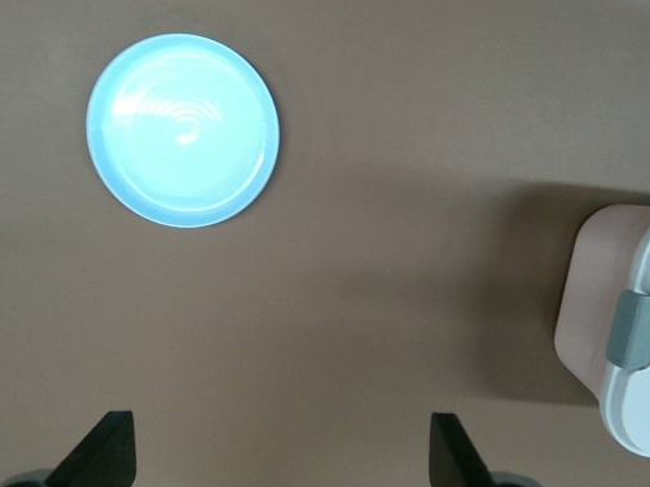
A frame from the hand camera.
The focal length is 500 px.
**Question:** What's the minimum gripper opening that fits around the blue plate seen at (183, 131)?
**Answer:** Approximately 7.4 inches.

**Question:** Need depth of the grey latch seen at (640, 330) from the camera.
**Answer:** I'd say 16.1 inches.

